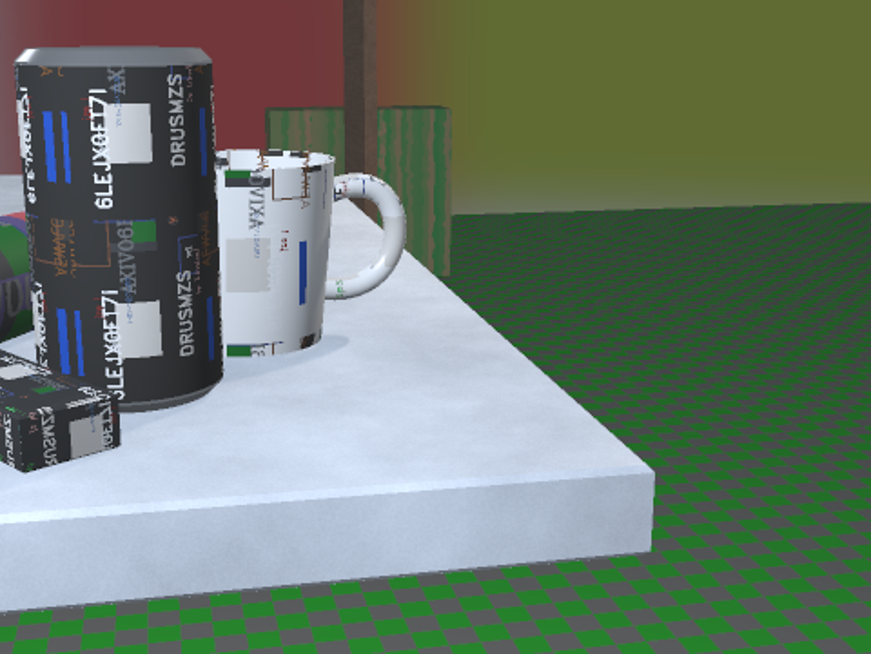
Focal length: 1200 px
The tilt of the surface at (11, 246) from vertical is 45 degrees.
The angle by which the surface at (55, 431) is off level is 90 degrees.
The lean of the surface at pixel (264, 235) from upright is 5 degrees.
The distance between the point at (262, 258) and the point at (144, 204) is 8 cm.
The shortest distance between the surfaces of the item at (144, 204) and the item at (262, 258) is 1 cm.
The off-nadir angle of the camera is 76 degrees.
